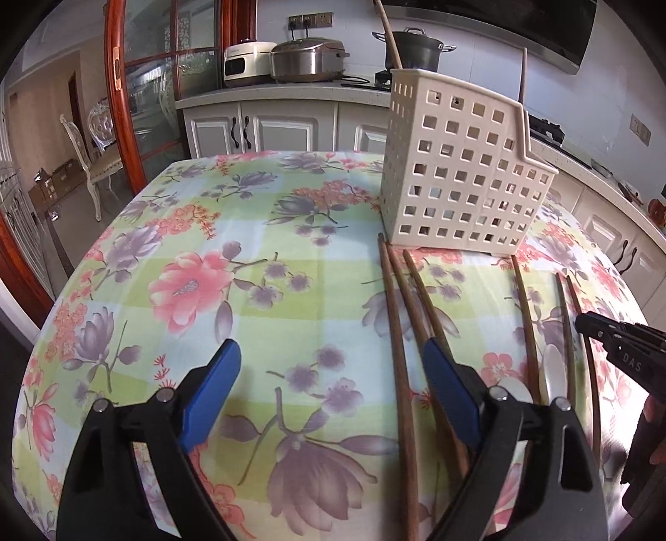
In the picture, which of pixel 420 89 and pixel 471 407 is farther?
pixel 420 89

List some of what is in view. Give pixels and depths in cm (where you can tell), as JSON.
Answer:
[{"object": "red-framed glass door", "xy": [124, 104]}, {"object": "kitchen counter", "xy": [291, 89], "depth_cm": 61.8}, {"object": "chair", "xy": [105, 167]}, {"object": "pot", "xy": [413, 48]}, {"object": "white spoon", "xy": [553, 374]}, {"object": "white perforated basket", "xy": [458, 175], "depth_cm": 16.7}]

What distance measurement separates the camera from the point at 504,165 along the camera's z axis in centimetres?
15.3

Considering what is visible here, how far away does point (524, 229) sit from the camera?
0.194 meters

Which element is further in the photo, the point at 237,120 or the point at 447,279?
the point at 237,120

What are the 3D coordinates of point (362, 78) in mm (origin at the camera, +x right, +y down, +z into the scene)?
(143, -905, 926)

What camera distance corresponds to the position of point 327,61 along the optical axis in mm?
762

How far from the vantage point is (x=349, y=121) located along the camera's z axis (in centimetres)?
64.2

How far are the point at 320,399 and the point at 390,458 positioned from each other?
0.168 ft

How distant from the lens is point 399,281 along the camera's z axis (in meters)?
0.192

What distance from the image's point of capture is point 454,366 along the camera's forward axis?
3.34 inches

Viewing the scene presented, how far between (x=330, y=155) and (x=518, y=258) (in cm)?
31.2

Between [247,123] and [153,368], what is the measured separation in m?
0.906

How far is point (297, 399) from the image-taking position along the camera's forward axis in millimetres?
129

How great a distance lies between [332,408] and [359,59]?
1.340 metres

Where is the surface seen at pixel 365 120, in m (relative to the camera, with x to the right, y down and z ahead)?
(0.093, -0.427, 0.622)

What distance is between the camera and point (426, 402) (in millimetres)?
128
